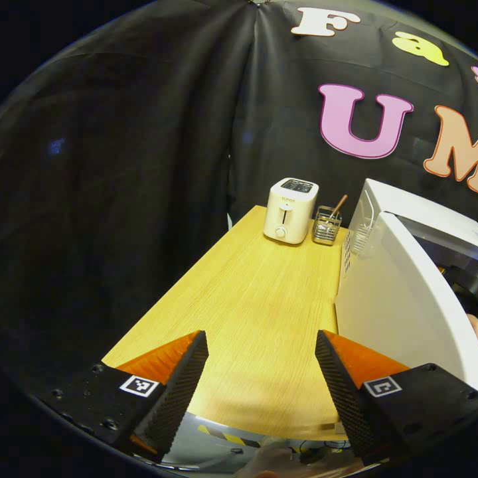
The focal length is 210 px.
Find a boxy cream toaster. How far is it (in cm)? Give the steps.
Location: (291, 201)
Endpoints: (267, 205), (311, 215)
Size in pixels = sqrt((311 - 267)^2 + (215 - 205)^2) = 45 px
Real size: about 12.2 cm
Depth = focal length * real size / size in pixels = 210 * 12.2 / 45 = 56.9 cm
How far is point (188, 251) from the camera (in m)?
0.729
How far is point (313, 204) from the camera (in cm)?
57.1
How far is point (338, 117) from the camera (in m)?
0.572
